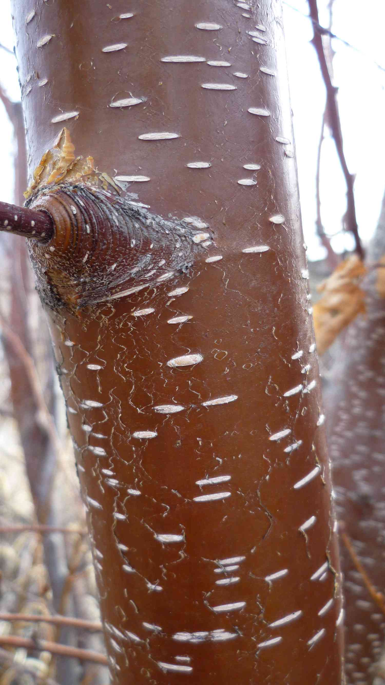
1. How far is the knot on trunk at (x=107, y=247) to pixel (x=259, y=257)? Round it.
approx. 4 centimeters
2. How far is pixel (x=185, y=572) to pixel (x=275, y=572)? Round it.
approx. 3 centimeters
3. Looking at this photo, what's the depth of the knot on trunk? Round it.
approx. 16 centimeters
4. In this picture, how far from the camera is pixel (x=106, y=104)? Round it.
approx. 16 centimeters
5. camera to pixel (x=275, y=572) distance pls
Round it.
approx. 18 centimeters
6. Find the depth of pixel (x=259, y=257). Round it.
approx. 17 centimeters
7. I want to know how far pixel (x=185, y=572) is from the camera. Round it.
approx. 18 centimeters
